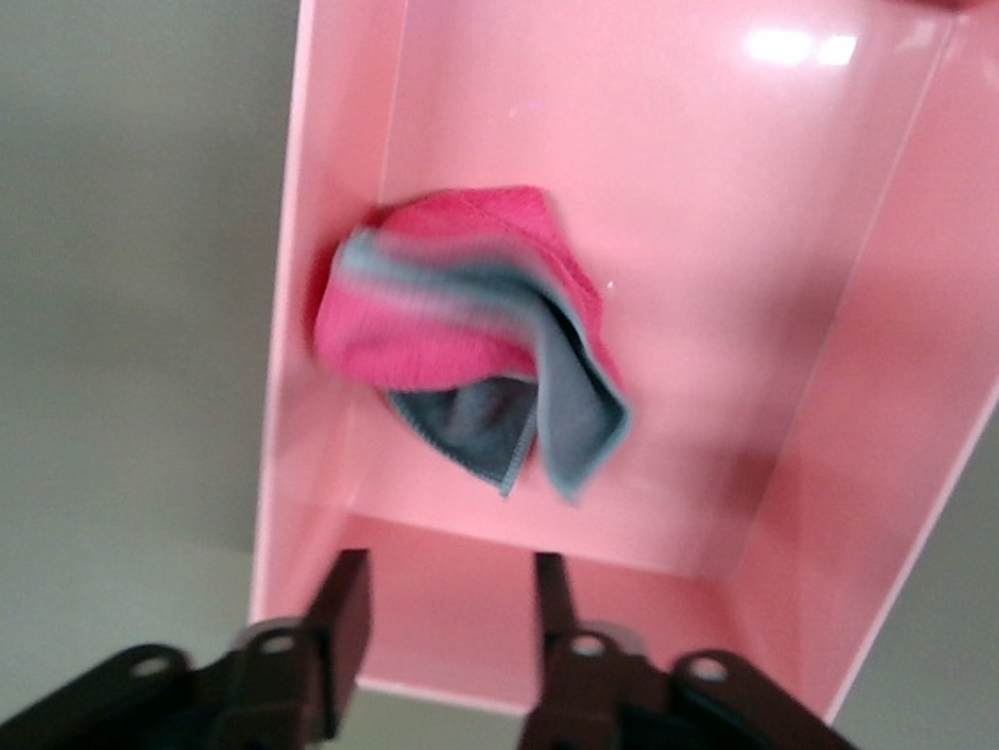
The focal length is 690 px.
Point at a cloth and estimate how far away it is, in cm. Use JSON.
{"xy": [468, 341], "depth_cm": 28.1}
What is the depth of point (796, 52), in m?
0.28
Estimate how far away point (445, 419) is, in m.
0.33
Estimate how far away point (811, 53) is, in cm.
28.1
